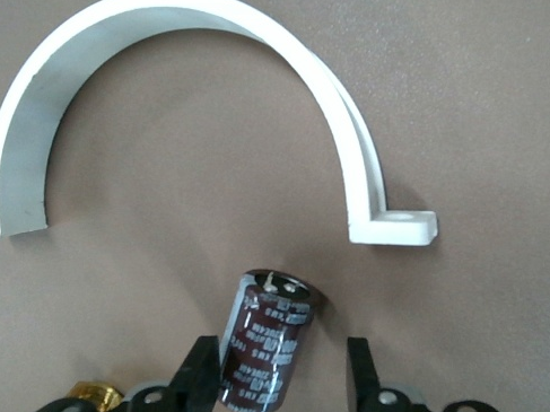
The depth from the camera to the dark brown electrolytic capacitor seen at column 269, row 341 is 150 mm.
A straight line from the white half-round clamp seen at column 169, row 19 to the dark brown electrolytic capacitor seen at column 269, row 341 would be 124 mm long.
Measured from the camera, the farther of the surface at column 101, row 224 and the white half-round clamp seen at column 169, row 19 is the surface at column 101, row 224.
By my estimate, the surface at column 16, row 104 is 180 mm from the camera.
